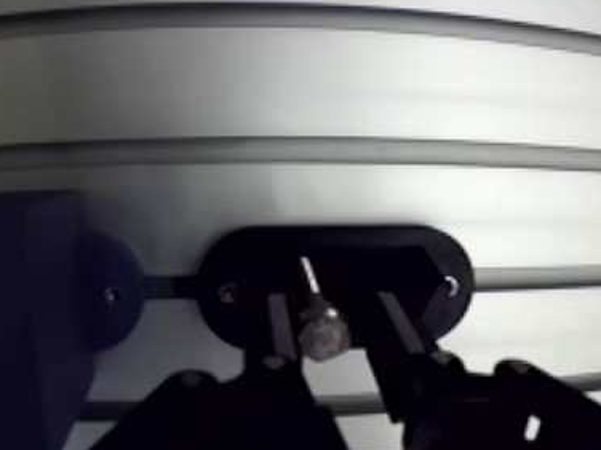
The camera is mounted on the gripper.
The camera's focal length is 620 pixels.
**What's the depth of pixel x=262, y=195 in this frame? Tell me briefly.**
Pixel x=262, y=195 is at a depth of 8.8 inches.

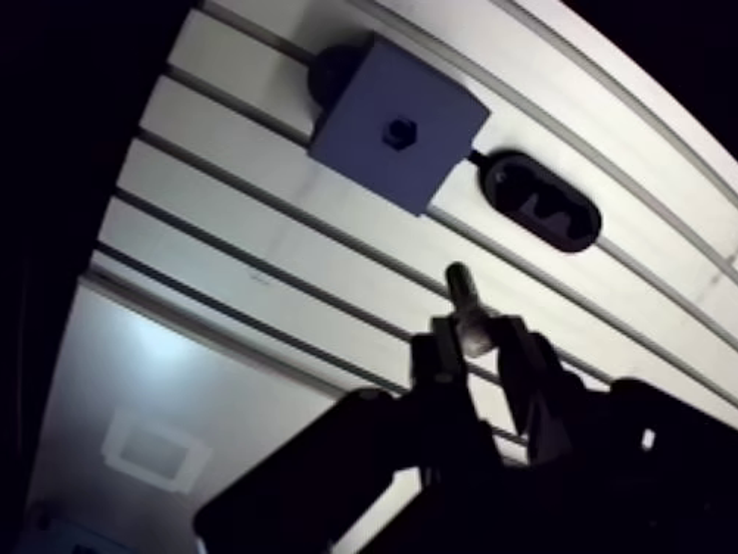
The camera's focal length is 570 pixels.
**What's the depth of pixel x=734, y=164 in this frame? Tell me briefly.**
Pixel x=734, y=164 is at a depth of 15.0 inches.

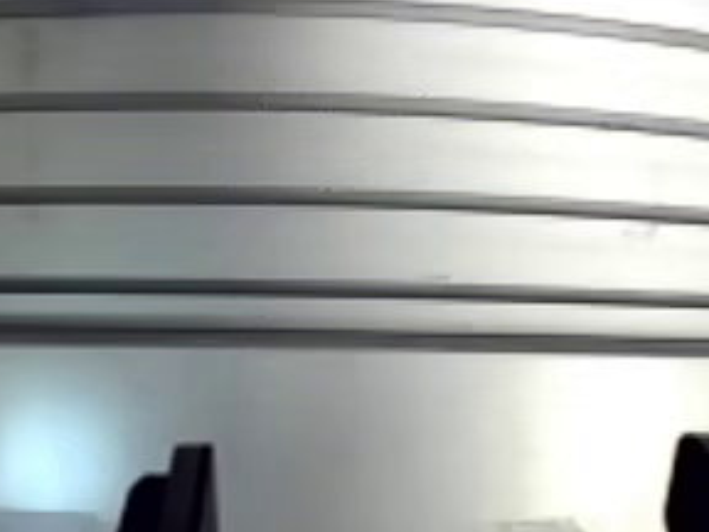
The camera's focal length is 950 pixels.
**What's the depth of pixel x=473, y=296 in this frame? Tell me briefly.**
Pixel x=473, y=296 is at a depth of 20.7 inches.

